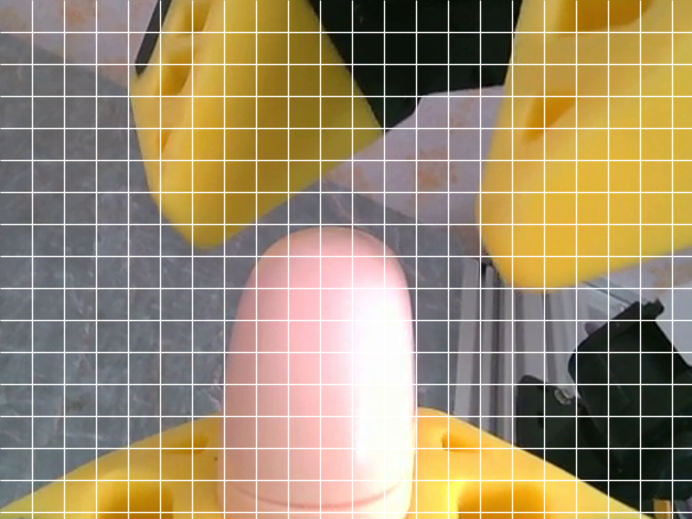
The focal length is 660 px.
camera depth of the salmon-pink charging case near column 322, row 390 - 6.3 cm
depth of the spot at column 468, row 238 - 73.5 cm
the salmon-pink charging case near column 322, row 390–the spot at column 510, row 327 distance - 56.1 cm
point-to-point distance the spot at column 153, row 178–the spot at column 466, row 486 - 7.2 cm
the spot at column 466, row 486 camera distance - 7.2 cm
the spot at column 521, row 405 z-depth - 51.9 cm
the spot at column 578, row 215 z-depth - 7.2 cm
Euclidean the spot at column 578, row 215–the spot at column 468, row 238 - 67.2 cm
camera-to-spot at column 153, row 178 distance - 11.2 cm
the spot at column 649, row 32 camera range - 6.5 cm
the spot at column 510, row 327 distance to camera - 60.2 cm
